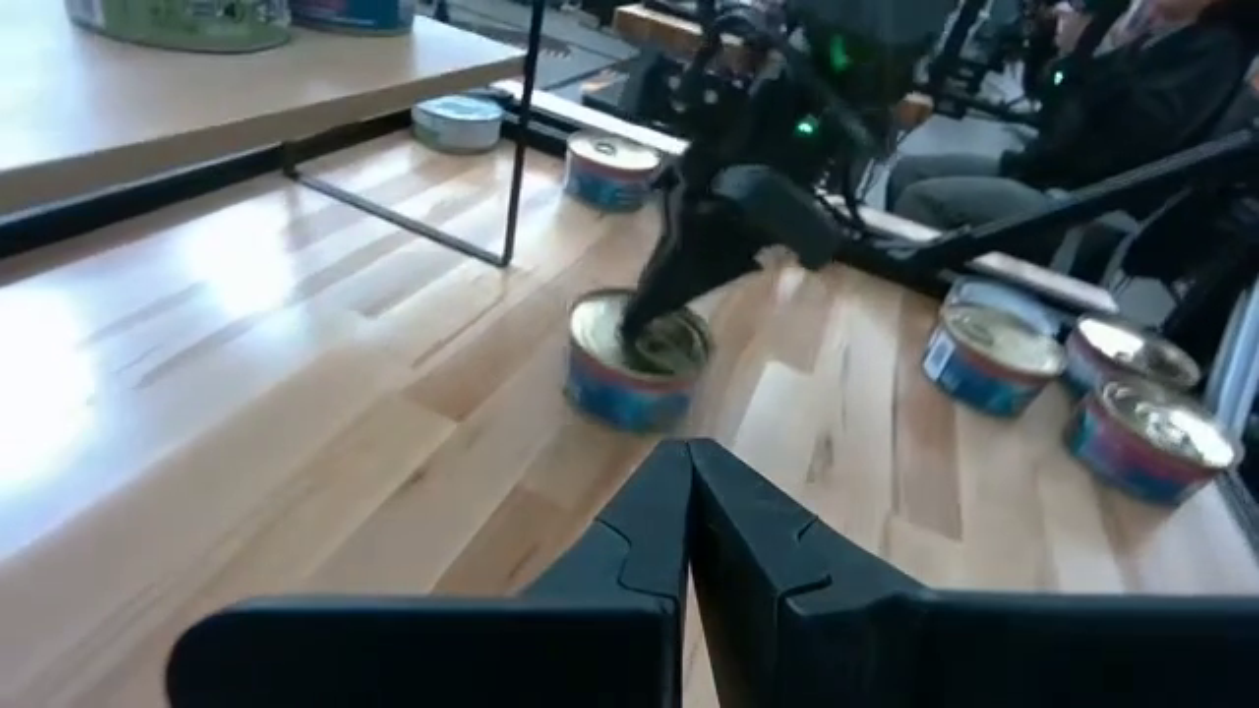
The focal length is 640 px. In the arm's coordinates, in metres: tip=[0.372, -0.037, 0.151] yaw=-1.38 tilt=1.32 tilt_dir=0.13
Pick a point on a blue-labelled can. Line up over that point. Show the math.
Blue-labelled can: pixel (632, 376)
Spot straight below the gripper: below the picture
Gap right in the picture: about 0.015 m
Gap up in the picture: about 0.194 m
Picture right, in the arm's axes = (cos(yaw), sin(yaw)) = (cos(-1.38), sin(-1.38)) = (0.190, -0.982)
Picture up, in the arm's axes = (-sin(yaw), cos(yaw)) = (0.982, 0.190)
Move = gap right * picture right + gap up * picture up = 0.015 * (0.190, -0.982) + 0.194 * (0.982, 0.190) = (0.193, 0.022) m
New position = tip + move = (0.372, -0.037) + (0.193, 0.022) = (0.565, -0.015) m
Distance to move = sqrt(0.193^2 + 0.022^2) = 0.194 m
Lined up before moving (within 0.02 m)? 0.194 >= 0.02, so no
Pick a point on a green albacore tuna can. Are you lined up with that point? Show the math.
Green albacore tuna can: pixel (203, 36)
Spot straight below the gripper: below the picture
Gap right in the picture: about -0.191 m
Gap up in the picture: about 0.207 m
Picture right, in the arm's axes = (cos(yaw), sin(yaw)) = (cos(-1.38), sin(-1.38)) = (0.190, -0.982)
Picture up, in the arm's axes = (-sin(yaw), cos(yaw)) = (0.982, 0.190)
Move = gap right * picture right + gap up * picture up = -0.191 * (0.190, -0.982) + 0.207 * (0.982, 0.190) = (0.167, 0.227) m
New position = tip + move = (0.372, -0.037) + (0.167, 0.227) = (0.539, 0.190) m
Distance to move = sqrt(0.167^2 + 0.227^2) = 0.282 m
Lined up (within 0.02 m)? 0.282 >= 0.02, so no
